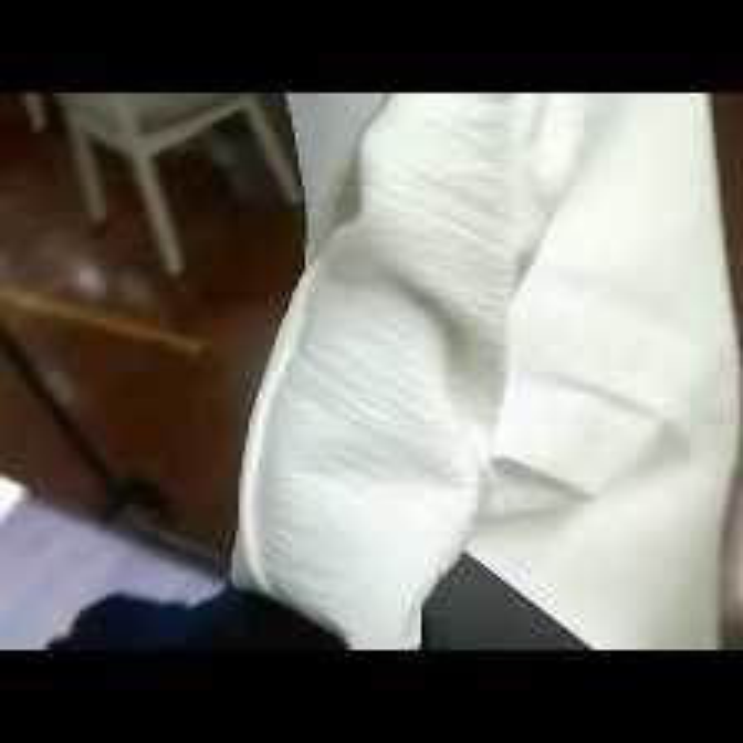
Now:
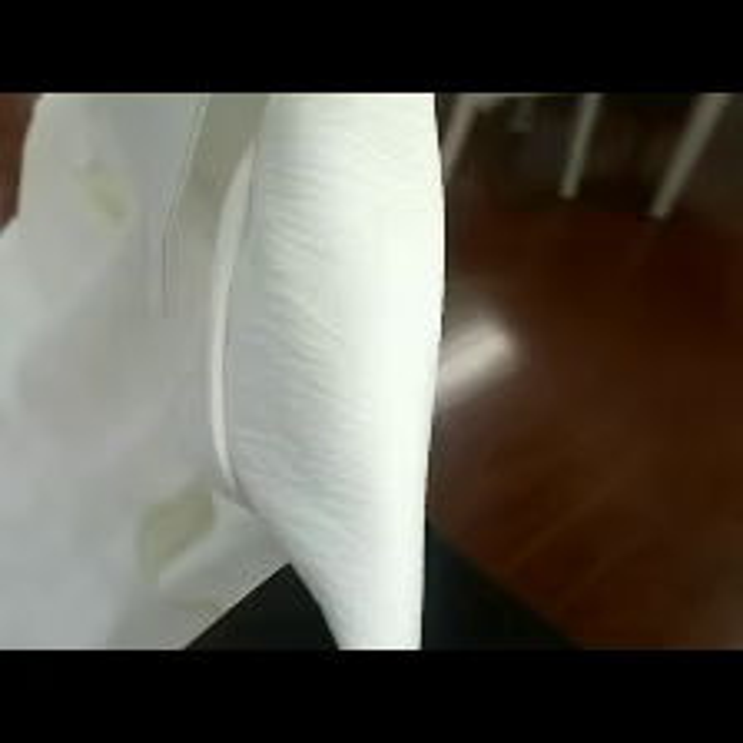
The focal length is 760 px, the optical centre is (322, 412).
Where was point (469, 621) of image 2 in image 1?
on the gripper
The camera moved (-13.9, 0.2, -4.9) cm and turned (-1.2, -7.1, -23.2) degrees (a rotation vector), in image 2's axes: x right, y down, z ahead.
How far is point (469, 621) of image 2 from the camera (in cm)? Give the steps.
Match in image 1: it moves with the camera, so can't triangulate
Estimated depth ≈ 11.4 cm
